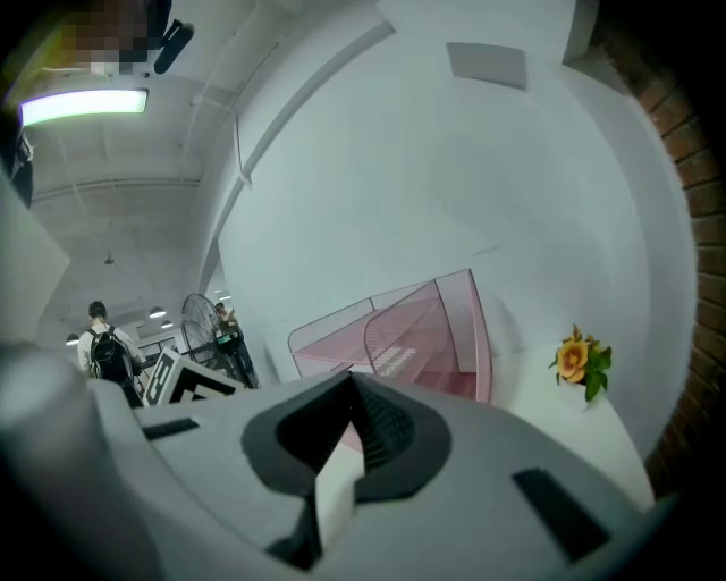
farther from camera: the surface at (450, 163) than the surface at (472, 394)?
yes
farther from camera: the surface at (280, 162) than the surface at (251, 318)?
no
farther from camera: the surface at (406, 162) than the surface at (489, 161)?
yes
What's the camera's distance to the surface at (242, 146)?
34.9 in
